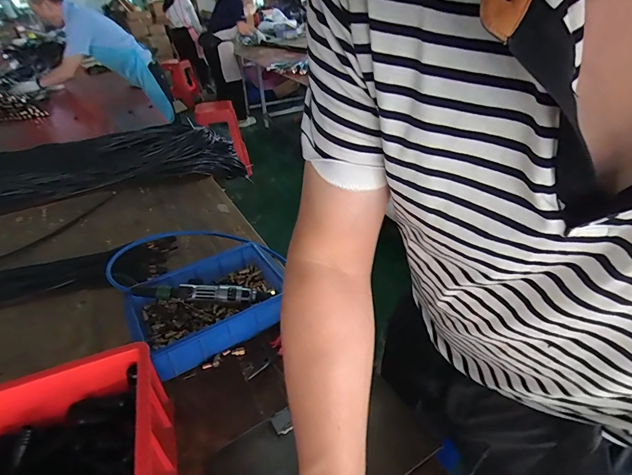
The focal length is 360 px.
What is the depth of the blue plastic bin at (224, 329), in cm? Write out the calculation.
Edge pixels: (133, 340), (282, 266)
True span ≈ 33.8 cm
Span in the image = √((282 - 133)² + (340 - 266)²) = 166 px
Depth = focal length · true span / span in the image = 360 · 33.8 / 166 = 73.3 cm
